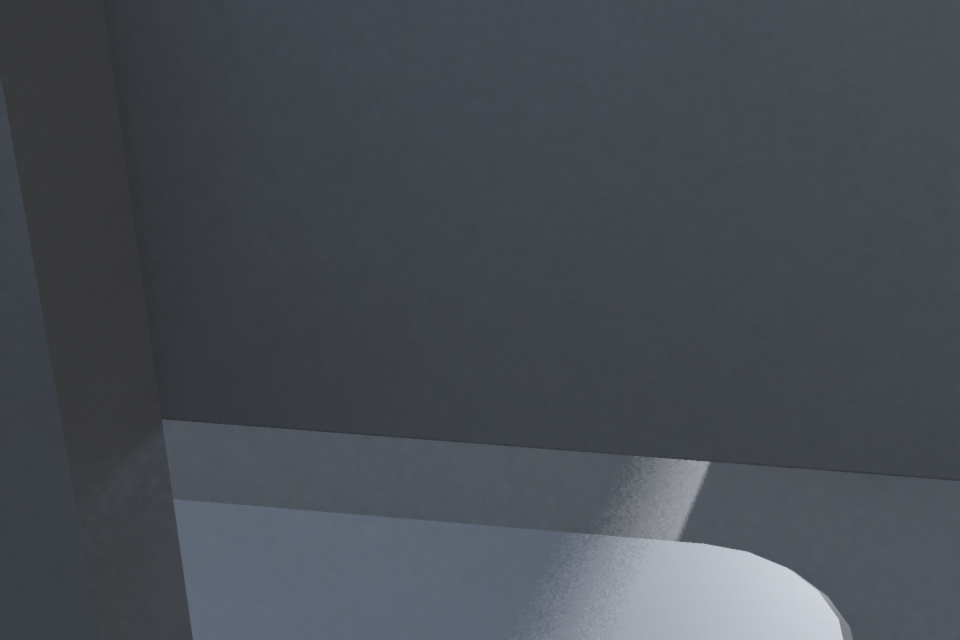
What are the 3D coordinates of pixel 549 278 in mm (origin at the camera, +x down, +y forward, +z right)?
(-4, 197, 7)

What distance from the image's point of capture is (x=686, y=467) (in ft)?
1.171

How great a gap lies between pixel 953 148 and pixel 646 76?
3.0 centimetres

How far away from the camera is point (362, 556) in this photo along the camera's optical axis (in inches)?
12.65

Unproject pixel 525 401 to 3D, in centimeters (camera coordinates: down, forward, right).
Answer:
(0.9, 20.6, 0.5)

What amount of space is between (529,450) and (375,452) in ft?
0.096

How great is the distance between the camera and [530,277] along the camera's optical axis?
0.198 meters

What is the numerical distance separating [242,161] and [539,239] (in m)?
0.031

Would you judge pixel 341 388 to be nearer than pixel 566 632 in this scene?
Yes

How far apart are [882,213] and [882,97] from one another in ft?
0.041

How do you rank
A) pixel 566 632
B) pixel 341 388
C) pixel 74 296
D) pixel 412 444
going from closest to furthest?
pixel 74 296 → pixel 341 388 → pixel 566 632 → pixel 412 444

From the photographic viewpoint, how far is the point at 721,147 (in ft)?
0.610

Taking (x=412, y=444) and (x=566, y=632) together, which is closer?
(x=566, y=632)

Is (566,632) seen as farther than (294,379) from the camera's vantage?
Yes

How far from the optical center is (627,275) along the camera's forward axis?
0.195 m

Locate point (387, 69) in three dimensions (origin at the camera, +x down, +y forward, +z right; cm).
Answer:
(-2.5, 18.8, -0.9)

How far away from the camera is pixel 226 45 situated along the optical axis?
18.9 centimetres

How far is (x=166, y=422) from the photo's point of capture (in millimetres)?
374

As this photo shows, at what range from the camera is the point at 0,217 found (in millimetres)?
173

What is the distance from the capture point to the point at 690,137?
18.6 centimetres

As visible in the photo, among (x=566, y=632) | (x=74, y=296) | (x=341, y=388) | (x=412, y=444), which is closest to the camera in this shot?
(x=74, y=296)

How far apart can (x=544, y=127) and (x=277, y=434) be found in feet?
0.628

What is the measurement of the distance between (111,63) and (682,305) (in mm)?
63
